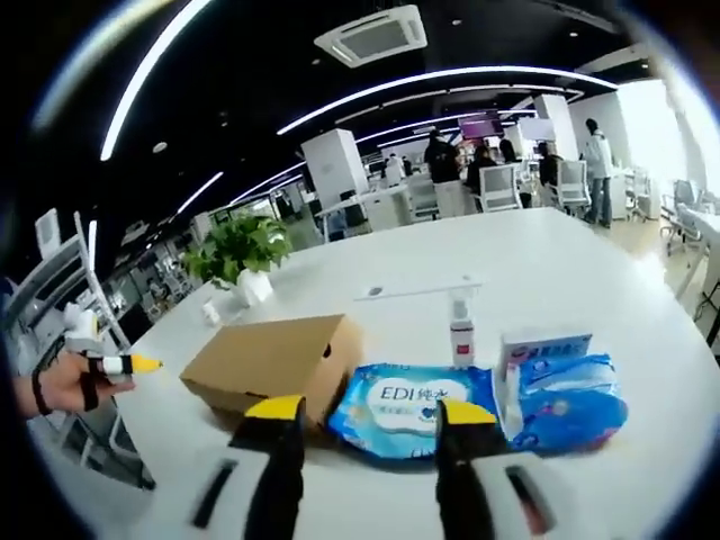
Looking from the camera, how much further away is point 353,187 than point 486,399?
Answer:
497.5 centimetres
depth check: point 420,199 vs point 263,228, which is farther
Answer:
Point 420,199
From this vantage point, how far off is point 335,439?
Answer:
24.6 centimetres
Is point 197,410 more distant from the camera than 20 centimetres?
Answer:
Yes
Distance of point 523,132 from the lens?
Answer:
236.1 centimetres
